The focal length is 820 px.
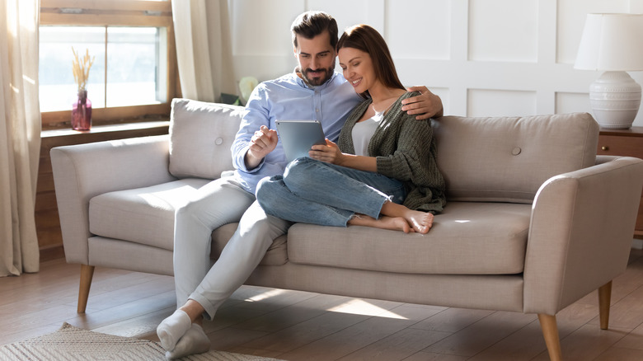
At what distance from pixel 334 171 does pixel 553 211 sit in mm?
685

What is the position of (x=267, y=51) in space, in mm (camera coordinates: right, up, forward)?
(-325, 776, 4906)

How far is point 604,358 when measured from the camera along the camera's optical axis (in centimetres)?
253

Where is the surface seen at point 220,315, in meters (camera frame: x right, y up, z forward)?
(-0.38, -0.50, 3.05)

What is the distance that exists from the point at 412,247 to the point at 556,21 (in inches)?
79.1

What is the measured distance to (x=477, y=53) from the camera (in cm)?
418

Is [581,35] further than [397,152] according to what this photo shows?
Yes

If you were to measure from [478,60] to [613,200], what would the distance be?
5.97 ft

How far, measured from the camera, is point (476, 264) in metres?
2.36

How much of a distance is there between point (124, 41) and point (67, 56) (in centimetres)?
39

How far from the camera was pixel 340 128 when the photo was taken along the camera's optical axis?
298cm

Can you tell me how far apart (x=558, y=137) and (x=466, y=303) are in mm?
692

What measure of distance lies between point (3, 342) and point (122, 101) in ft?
6.75

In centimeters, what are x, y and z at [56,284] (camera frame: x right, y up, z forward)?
(-114, -45, 350)

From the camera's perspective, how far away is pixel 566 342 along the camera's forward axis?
8.79 feet

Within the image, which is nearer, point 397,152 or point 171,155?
point 397,152

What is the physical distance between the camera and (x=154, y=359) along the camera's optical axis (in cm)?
252

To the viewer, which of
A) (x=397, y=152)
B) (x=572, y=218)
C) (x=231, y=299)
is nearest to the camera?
(x=572, y=218)

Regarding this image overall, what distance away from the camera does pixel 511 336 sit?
2756 millimetres

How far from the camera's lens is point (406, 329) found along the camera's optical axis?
9.34 ft

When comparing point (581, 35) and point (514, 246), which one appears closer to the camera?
point (514, 246)

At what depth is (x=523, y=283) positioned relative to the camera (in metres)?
2.34

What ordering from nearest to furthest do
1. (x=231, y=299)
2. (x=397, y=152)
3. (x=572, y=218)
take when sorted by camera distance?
(x=572, y=218) → (x=397, y=152) → (x=231, y=299)
